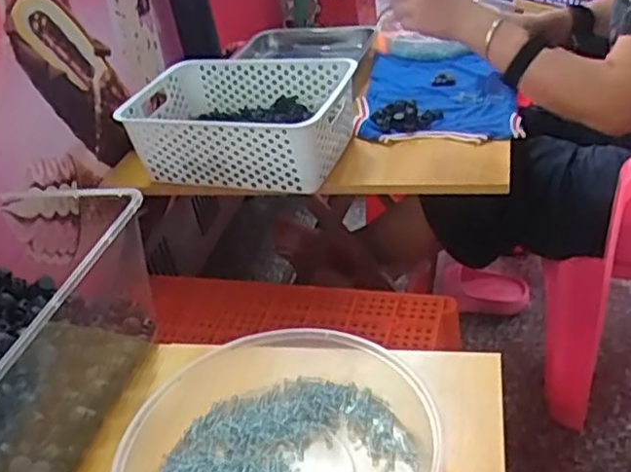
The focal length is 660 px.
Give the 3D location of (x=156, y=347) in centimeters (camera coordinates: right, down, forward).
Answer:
(-14.8, 10.4, 61.6)

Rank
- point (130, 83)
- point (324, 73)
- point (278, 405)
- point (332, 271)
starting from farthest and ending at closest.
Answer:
point (332, 271)
point (130, 83)
point (324, 73)
point (278, 405)

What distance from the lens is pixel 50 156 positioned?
89.3 centimetres

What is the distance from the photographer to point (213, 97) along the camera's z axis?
104.2cm

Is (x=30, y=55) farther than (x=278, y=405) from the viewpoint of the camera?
Yes

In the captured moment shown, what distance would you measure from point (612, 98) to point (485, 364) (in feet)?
1.403

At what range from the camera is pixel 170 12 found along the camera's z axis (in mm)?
1175

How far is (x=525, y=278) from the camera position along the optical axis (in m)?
1.364

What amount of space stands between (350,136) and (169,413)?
1.707 feet

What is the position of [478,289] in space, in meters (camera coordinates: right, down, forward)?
(0.327, 0.107, 1.330)

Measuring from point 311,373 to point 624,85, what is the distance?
522mm

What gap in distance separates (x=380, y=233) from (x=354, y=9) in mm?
803

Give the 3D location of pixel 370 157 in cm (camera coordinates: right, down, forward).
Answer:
(7.8, -11.2, 94.3)

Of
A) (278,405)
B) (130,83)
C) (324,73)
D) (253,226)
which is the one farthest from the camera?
(253,226)

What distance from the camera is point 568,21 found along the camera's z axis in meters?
1.038

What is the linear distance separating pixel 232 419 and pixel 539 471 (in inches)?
27.98

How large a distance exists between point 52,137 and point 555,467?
0.904 metres

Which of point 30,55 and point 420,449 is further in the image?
point 30,55

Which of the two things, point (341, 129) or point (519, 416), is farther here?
point (519, 416)

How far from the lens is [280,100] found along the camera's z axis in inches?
40.05

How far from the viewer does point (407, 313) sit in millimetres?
952

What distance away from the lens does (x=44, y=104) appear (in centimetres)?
87.7

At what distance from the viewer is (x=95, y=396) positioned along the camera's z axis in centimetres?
54.3
